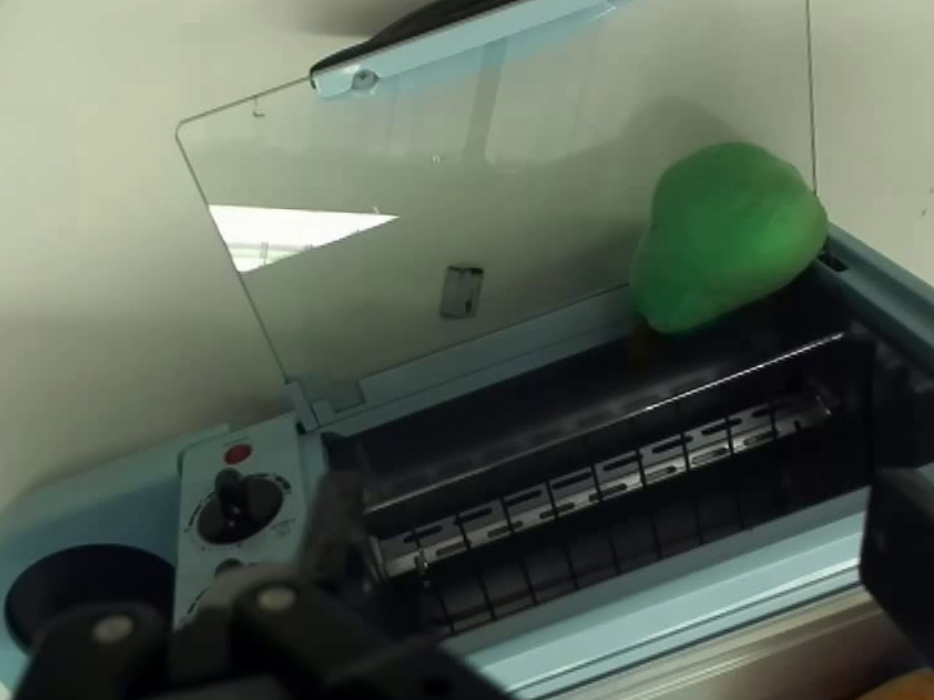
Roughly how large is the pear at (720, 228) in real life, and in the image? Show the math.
Real size ≈ 7.5 cm
Edge pixels: (630, 272), (810, 185)
Apparent size = √((810 − 630)² + (272 − 185)²) = 200 px
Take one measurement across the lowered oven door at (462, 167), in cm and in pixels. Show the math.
Real size ≈ 27.7 cm
Edge pixels: (230, 253), (808, 41)
Apparent size = √((808 − 230)² + (253 − 41)²) = 616 px
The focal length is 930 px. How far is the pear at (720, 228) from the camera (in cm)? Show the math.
Distance = focal length × real size ÷ apparent size = 930 × 7.5 ÷ 200 = 34.9 cm
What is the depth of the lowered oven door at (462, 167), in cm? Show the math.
Distance = focal length × real size ÷ apparent size = 930 × 27.7 ÷ 616 = 41.8 cm
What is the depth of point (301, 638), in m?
0.108
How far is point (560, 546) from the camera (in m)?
0.389
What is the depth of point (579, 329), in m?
0.423
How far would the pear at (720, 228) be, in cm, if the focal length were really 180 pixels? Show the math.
Distance = focal length × real size ÷ apparent size = 180 × 7.5 ÷ 200 = 6.8 cm
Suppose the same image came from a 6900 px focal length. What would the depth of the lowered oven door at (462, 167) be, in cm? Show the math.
Distance = focal length × real size ÷ apparent size = 6900 × 27.7 ÷ 616 = 310.3 cm
